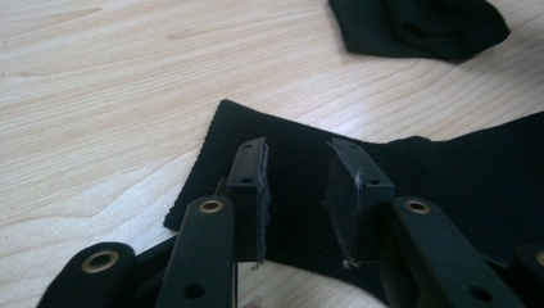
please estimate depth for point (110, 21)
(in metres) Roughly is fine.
0.20 m
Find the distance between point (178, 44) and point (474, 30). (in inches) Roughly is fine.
8 in
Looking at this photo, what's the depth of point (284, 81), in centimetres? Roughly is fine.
18 cm
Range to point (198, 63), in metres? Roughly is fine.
0.18 m
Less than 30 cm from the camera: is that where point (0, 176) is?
Yes
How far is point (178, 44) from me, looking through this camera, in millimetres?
192 mm
